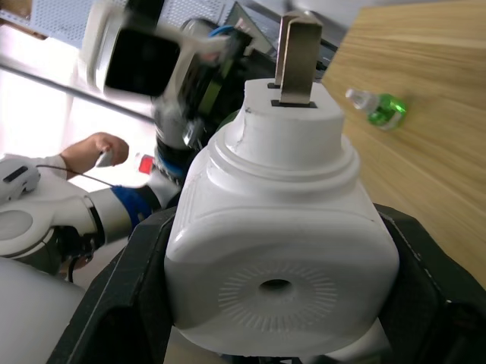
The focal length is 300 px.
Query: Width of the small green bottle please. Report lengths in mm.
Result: approx. 36 mm
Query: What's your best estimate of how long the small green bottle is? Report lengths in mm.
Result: approx. 82 mm
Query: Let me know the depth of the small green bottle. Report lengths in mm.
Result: approx. 395 mm
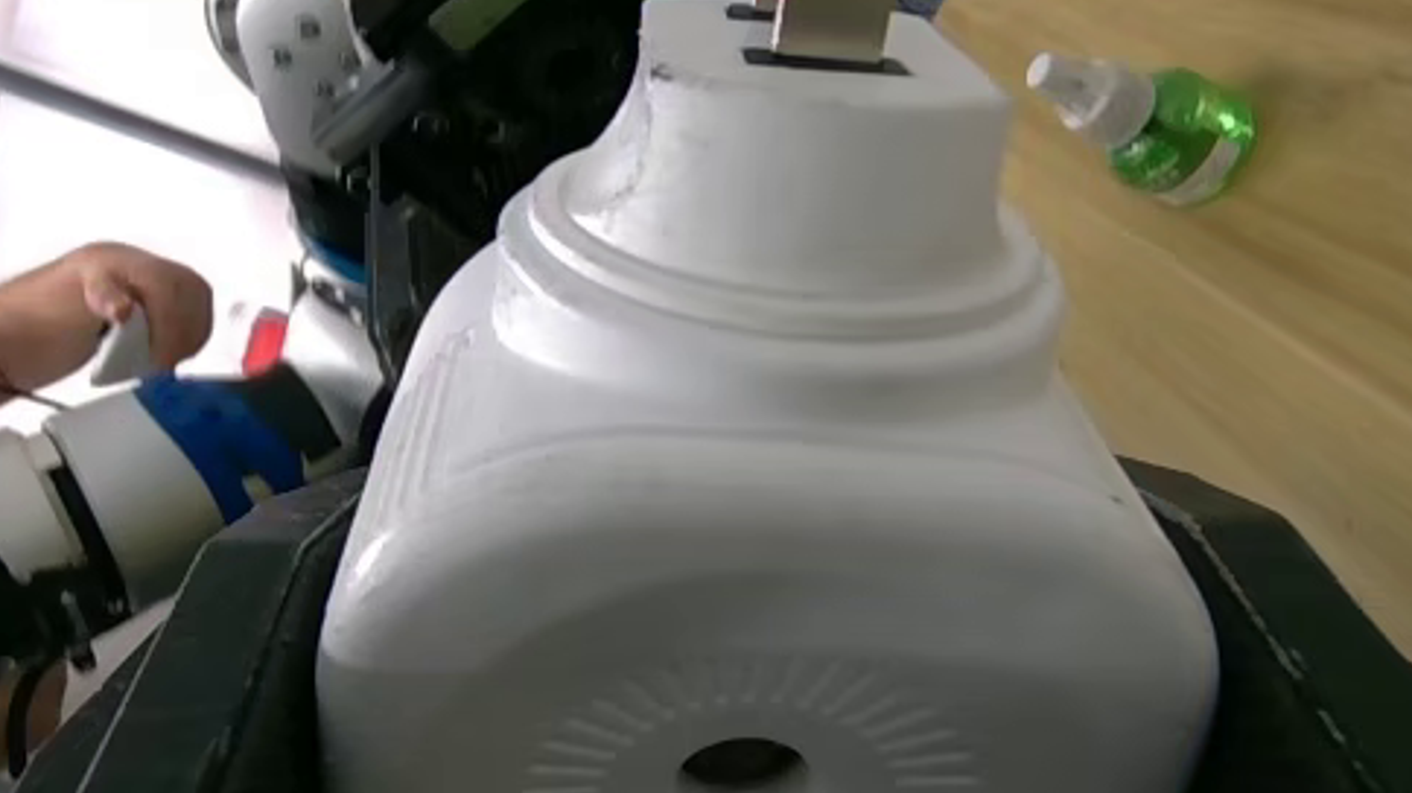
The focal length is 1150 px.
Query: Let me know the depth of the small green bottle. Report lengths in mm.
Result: approx. 401 mm
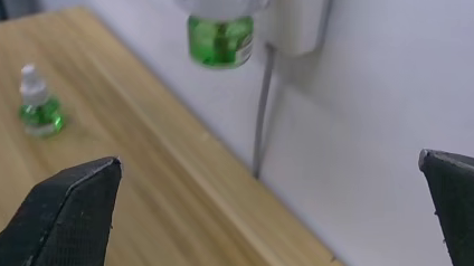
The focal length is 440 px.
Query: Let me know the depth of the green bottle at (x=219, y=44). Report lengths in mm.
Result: approx. 281 mm
